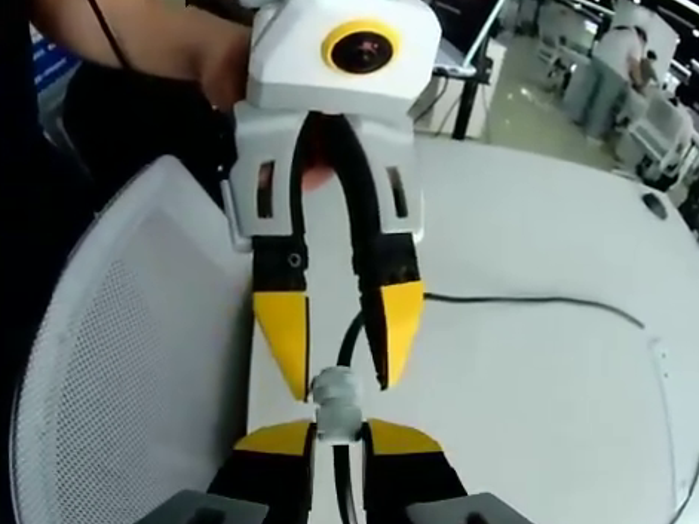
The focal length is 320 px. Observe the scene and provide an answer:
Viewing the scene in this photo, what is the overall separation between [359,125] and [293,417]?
9.54 inches

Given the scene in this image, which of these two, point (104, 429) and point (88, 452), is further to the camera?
point (104, 429)

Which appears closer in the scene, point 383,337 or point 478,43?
point 383,337

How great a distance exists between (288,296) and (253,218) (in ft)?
0.113

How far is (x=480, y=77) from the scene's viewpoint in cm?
53.6

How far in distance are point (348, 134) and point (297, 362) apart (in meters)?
0.104

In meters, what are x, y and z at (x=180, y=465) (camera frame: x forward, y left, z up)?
(0.203, 0.146, -0.179)

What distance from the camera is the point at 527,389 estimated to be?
11.02 inches

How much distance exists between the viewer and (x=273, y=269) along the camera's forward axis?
0.396 feet

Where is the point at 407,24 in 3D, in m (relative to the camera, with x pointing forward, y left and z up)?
(0.086, -0.022, 0.083)

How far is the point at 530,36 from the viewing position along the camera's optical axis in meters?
3.564

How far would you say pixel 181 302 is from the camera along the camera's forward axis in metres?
0.261

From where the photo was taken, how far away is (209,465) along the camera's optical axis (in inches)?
8.85

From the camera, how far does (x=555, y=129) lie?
2399 mm

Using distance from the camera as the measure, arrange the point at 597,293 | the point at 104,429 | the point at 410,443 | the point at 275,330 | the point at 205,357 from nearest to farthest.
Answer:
the point at 410,443 < the point at 275,330 < the point at 104,429 < the point at 205,357 < the point at 597,293

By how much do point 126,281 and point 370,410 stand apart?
241 mm

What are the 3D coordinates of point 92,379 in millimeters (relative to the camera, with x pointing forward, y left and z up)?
(160, 186, -86)

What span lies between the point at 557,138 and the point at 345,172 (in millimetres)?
3079

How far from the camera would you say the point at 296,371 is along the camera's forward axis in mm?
120

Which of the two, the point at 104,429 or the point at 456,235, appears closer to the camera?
the point at 104,429

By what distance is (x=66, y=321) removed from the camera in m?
0.150

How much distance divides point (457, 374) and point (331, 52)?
295mm

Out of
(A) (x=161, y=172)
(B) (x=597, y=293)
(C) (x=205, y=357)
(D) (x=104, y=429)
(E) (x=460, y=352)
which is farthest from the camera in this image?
(B) (x=597, y=293)
